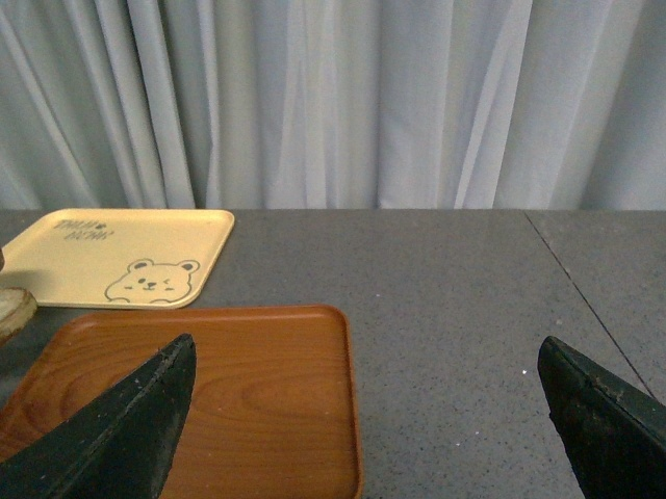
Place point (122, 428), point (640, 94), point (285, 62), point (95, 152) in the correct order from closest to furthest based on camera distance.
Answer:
point (122, 428) → point (285, 62) → point (640, 94) → point (95, 152)

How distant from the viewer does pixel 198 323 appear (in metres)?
0.460

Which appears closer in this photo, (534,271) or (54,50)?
(534,271)

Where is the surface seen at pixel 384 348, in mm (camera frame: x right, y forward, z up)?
(52, 426, -97)

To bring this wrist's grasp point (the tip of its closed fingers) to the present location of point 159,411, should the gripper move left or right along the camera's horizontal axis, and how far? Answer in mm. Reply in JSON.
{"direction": "left", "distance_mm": 42}

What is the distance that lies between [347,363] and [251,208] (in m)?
0.378

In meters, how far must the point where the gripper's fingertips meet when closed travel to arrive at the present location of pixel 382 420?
0.285

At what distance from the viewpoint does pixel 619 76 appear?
0.575 metres

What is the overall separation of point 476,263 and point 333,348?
0.244m

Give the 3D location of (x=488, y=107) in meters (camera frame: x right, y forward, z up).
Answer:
(0.209, 0.556, 0.198)

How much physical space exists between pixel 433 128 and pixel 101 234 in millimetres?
516

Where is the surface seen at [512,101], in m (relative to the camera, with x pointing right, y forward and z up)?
(0.239, 0.549, 0.205)

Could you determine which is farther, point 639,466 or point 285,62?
point 285,62

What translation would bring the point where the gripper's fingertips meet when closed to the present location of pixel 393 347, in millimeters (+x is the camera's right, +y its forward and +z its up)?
(54, 327, -74)

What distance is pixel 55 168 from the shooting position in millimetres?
667

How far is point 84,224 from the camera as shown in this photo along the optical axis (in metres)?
0.656

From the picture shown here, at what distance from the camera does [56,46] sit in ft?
1.878

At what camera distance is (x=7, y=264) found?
1.846 feet

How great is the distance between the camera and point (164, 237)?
618 mm

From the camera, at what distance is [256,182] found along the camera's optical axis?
0.678 m

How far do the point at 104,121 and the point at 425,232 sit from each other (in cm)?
49.9

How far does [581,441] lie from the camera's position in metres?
0.084

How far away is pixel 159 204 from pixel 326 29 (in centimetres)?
37.9

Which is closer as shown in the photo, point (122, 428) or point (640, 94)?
point (122, 428)

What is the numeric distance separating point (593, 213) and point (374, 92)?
1.337 feet

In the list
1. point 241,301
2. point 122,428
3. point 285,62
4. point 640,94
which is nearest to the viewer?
point 122,428

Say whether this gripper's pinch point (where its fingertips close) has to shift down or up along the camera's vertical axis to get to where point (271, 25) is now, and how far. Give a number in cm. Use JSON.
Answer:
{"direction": "up", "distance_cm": 31.3}
